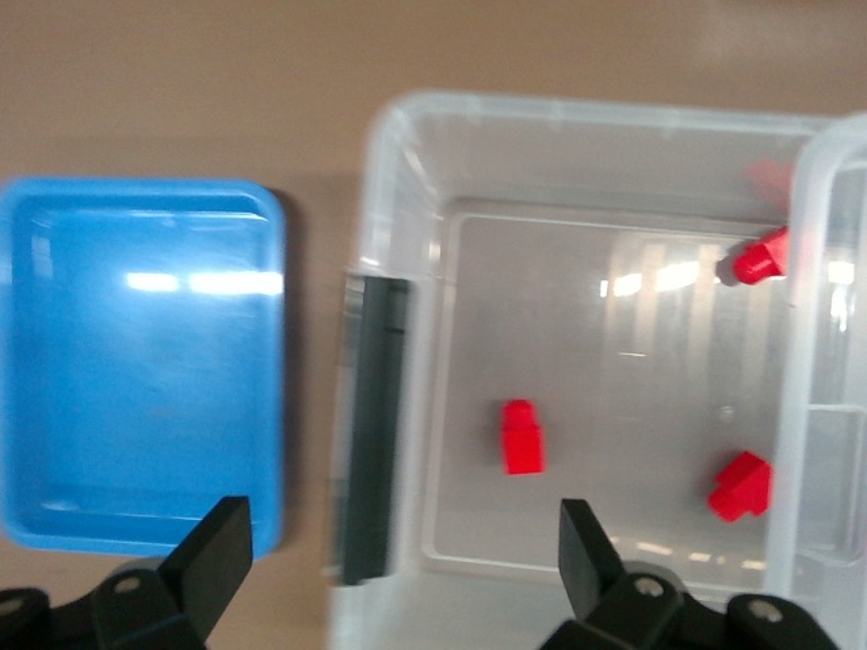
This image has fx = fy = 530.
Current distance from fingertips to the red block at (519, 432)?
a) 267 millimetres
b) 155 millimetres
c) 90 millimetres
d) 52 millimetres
a)
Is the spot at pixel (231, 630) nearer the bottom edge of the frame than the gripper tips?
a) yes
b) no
a)
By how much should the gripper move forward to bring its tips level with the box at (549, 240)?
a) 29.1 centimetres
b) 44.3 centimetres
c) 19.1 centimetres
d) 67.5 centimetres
a)
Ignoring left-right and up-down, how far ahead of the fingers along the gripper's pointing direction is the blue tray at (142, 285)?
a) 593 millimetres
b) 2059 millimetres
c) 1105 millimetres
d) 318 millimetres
d)
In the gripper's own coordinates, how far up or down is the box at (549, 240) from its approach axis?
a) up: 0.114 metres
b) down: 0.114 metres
a)
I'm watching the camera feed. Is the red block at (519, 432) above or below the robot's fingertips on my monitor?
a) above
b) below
a)
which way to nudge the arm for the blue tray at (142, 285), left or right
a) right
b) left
b)
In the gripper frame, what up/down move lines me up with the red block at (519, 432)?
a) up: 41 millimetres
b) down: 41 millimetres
b)
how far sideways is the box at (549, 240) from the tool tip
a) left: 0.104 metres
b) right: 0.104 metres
b)
